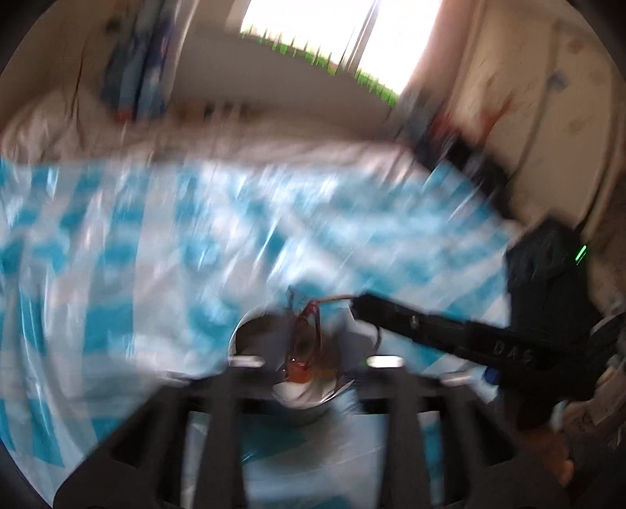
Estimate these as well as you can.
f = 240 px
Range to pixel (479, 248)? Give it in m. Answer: about 0.597 metres
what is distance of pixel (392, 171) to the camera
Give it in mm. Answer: about 821 millimetres
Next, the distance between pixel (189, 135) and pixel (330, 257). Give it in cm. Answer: about 57.5 centimetres
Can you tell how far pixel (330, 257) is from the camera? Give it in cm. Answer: about 35.1 centimetres
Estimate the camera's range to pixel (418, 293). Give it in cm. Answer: about 33.4 centimetres
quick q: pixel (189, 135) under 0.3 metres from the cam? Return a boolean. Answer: false
